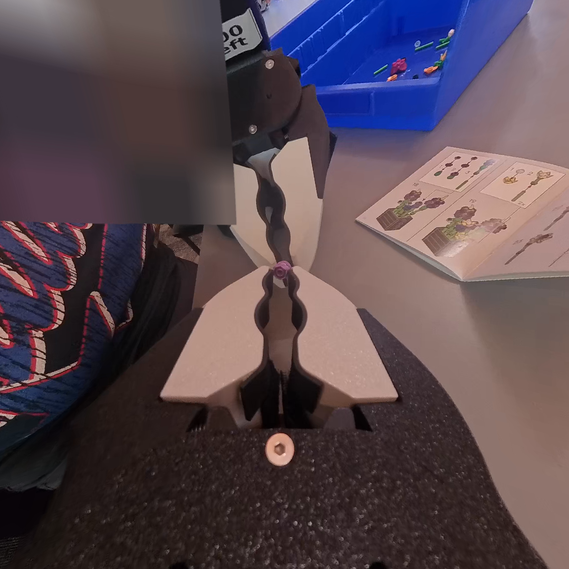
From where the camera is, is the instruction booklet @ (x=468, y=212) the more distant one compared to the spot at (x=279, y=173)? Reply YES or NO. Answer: YES.
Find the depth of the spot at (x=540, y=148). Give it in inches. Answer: 7.8 in.
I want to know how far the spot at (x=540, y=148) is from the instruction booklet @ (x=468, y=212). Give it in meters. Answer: 0.093 m.
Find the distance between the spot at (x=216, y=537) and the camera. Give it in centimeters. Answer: 3.9 cm.
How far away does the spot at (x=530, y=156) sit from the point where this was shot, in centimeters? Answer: 19.7 cm.
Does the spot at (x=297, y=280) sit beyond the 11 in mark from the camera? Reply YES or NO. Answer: NO.
